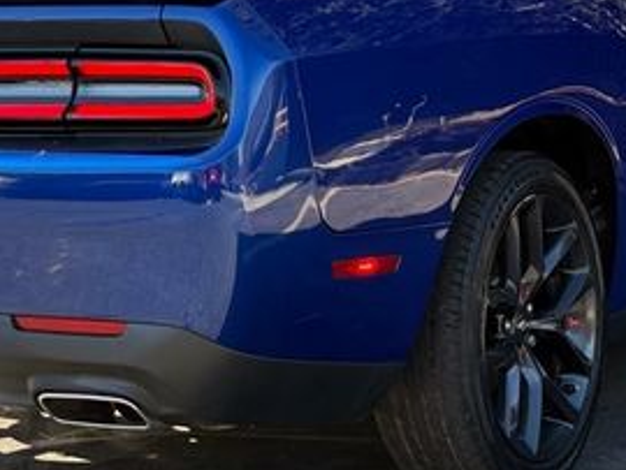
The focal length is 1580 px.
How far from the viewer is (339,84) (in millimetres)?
2882

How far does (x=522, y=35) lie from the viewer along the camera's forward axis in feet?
11.2

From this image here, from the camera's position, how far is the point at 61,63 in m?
2.87

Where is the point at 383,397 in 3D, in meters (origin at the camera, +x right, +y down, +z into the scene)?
(0.14, 0.33, 3.24)

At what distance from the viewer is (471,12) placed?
3280 millimetres

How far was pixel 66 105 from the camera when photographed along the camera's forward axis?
112 inches

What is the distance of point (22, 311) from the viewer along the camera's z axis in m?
2.87

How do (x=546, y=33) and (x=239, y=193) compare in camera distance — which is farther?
(x=546, y=33)

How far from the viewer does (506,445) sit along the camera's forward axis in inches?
133

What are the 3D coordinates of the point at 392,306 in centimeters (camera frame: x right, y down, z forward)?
(15, 14, 304)

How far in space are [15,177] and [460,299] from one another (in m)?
0.95

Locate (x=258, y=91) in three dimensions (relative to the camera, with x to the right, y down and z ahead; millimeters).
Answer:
(-95, -251, 2745)

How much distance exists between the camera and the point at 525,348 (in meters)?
3.52

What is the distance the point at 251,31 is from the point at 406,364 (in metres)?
0.79

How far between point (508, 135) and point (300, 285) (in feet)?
2.73

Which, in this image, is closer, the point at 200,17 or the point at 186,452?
the point at 200,17

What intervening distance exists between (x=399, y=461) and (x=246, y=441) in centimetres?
81

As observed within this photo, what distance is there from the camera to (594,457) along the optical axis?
12.9 ft

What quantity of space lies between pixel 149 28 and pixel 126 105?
0.14 meters

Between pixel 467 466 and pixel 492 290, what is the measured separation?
38 centimetres

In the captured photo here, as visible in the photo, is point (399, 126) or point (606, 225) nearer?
point (399, 126)
